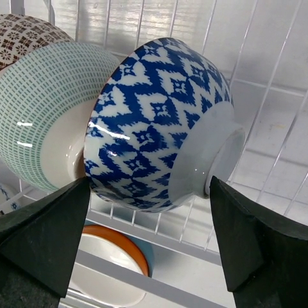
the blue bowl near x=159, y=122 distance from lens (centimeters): 11.3
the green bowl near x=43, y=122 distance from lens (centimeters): 13.7
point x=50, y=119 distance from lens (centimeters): 13.6
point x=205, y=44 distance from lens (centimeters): 22.0
